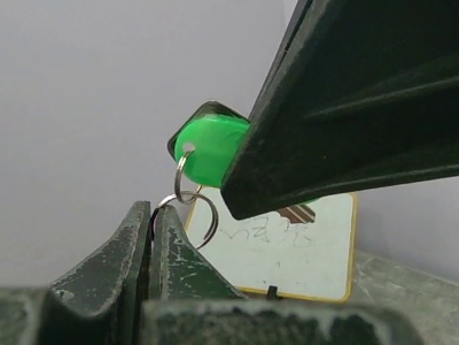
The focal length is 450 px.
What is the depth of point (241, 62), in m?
0.891
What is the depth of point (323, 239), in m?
0.742
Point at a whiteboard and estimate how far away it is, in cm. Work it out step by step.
Position in the image: (262, 251)
Opposite edges: (210, 242), (352, 248)
Size in pixels = √((352 − 210)² + (248 − 242)²) = 142 px
Physical size ≈ 23.9 cm
Distance = focal length × physical size ÷ size in pixels = 450 × 23.9 ÷ 142 = 75.7 cm
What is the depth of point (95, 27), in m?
0.713
